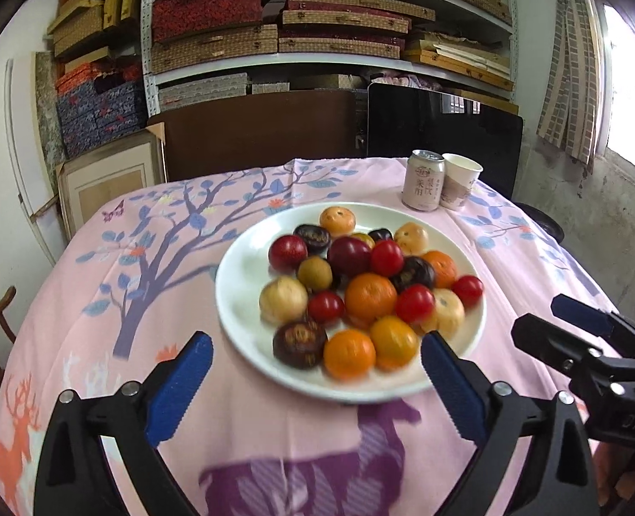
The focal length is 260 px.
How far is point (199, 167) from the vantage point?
38.89 inches

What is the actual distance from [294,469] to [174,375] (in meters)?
0.121

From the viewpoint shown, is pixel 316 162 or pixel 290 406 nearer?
pixel 290 406

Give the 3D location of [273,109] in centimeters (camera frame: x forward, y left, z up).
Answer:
(93.8, 18.1, 61.0)

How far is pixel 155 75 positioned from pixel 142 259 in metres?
0.984

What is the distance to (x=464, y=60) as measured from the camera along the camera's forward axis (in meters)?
0.841

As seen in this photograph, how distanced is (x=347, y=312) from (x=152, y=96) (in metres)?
1.190

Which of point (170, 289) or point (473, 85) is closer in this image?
point (170, 289)

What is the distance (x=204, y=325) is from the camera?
0.223 metres

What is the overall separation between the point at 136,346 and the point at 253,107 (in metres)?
1.009

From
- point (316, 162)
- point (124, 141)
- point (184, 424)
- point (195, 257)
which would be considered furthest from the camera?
point (124, 141)

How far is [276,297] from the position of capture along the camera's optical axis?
0.201 m

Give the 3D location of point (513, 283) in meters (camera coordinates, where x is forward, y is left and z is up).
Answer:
(0.259, -0.246, -0.031)

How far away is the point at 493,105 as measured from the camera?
97.3 centimetres

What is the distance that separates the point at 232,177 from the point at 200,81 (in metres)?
0.752

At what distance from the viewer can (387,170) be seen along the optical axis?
52.5 cm

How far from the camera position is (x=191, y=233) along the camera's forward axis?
0.339m

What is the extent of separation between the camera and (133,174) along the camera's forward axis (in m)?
0.871

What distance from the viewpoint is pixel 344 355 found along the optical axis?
16.2cm

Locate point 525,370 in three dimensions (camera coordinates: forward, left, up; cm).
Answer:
(17.2, -19.8, -10.6)

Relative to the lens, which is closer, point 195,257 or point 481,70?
point 195,257

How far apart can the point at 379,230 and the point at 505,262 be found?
0.188 meters

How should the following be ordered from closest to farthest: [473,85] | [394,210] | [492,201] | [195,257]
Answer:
1. [195,257]
2. [394,210]
3. [492,201]
4. [473,85]
